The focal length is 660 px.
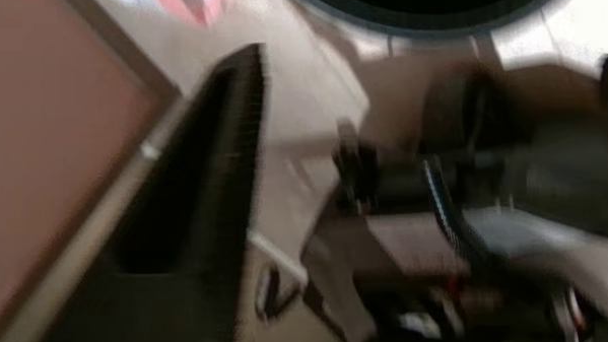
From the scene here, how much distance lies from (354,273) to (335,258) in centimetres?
2.8

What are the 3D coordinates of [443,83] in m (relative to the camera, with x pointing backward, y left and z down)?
(-0.831, -0.182, -0.114)

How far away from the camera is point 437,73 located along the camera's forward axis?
0.82 meters

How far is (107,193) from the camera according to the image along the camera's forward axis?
38.95 inches

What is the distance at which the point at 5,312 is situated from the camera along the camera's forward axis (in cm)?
89.0

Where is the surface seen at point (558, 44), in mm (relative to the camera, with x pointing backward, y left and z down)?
(-717, -295, -146)

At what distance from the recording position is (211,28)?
940 millimetres

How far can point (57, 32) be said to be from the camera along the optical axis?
95.1cm

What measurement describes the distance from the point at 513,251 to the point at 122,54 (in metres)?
0.67

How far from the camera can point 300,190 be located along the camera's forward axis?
3.827ft

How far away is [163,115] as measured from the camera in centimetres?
105.6

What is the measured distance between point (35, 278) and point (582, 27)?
758mm

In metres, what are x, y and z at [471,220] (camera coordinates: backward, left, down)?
(-0.615, -0.160, 0.047)

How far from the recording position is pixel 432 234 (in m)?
0.65

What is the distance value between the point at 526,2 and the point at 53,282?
2.449 ft

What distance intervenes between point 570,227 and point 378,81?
15.33 inches

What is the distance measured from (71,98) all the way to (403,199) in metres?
0.53

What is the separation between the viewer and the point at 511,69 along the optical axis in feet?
2.55
